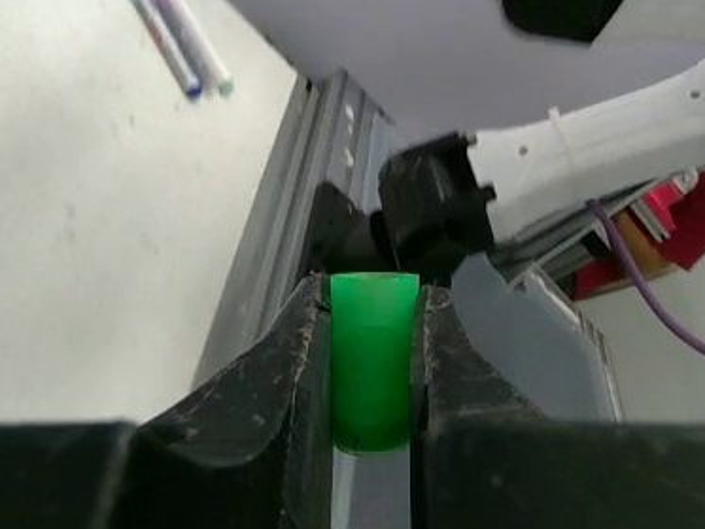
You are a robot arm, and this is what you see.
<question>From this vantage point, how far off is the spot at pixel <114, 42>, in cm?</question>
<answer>53</answer>
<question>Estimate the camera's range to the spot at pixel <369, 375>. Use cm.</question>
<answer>11</answer>
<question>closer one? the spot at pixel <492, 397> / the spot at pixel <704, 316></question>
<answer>spot at pixel <492, 397></answer>
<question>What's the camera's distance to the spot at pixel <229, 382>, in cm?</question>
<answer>10</answer>
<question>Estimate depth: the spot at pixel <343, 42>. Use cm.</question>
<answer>77</answer>
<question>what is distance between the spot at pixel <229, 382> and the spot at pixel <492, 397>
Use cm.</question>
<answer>3</answer>
